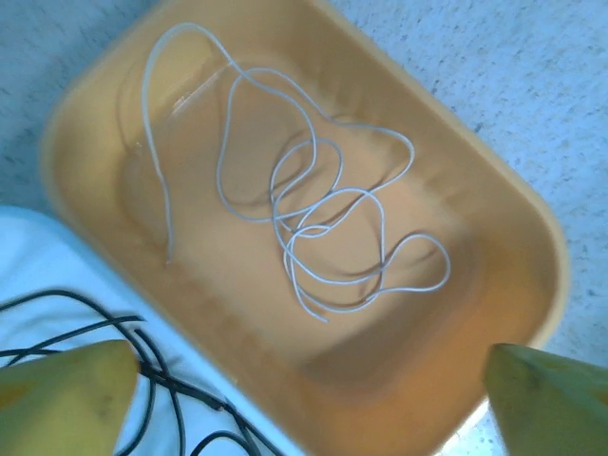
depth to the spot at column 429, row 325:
8.9 inches
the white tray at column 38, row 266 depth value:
8.7 inches
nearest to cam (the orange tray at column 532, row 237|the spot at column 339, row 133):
the orange tray at column 532, row 237
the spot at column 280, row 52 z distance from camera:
9.0 inches
